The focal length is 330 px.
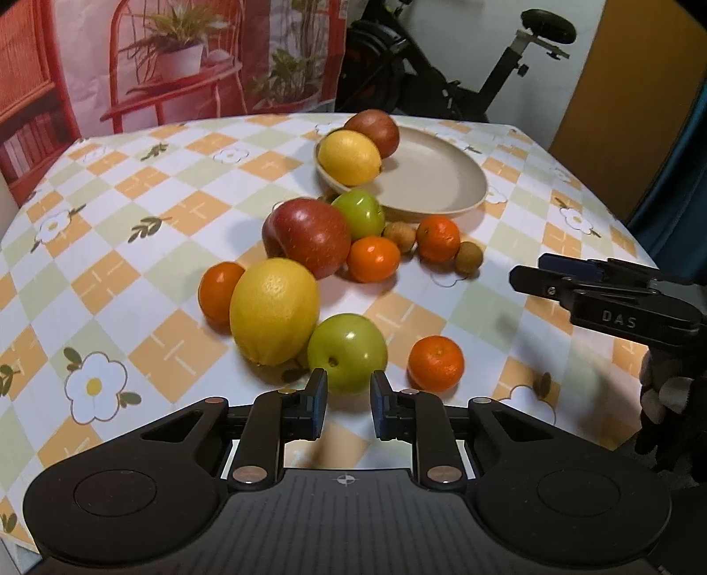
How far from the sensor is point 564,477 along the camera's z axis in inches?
2.00

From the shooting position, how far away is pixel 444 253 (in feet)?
0.858

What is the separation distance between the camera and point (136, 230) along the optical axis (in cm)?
26.8

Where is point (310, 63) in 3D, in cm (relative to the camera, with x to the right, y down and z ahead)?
(-13.5, -87.0, 99.2)

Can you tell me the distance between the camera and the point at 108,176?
1.055 ft

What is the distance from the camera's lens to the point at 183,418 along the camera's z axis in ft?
0.272

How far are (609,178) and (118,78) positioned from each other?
50.44 inches

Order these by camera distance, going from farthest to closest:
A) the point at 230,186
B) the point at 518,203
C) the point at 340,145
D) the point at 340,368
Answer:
the point at 518,203 > the point at 230,186 > the point at 340,145 > the point at 340,368

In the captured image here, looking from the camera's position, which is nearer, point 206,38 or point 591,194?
point 591,194

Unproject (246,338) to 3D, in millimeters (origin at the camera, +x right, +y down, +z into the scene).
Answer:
(-55, 22, 175)

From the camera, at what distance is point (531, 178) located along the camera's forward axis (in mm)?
415

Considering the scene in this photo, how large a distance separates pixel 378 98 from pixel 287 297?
53.66 inches

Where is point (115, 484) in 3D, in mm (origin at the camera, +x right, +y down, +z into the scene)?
(-47, 38, 47)

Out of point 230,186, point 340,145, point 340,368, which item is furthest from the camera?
point 230,186

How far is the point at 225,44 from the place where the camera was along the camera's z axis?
0.681m

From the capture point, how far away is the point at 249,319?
0.570ft

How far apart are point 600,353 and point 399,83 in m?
1.292

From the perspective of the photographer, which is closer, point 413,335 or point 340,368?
point 340,368

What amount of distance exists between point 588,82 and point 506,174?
1.821 feet

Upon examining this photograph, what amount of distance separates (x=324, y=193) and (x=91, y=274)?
24.1 cm

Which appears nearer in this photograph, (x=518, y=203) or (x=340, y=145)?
(x=340, y=145)

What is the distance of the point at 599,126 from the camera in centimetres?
58.3

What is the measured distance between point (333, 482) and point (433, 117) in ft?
4.573
